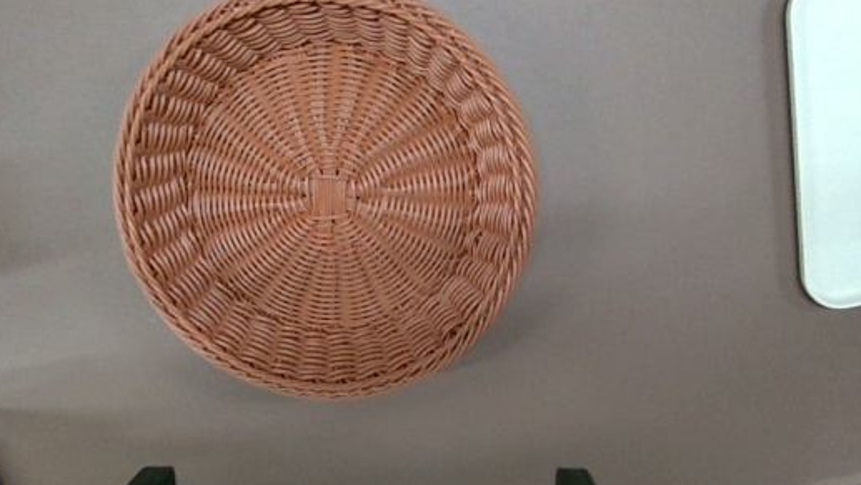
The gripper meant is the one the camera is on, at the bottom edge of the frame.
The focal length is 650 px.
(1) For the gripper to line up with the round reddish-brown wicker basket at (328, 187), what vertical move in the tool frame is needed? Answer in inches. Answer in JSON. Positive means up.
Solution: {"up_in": 2.4}
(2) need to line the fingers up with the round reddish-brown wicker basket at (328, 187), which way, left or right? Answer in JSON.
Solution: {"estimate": "left"}
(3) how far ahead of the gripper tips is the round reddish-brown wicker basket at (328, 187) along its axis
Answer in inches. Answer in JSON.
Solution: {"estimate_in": 13.4}
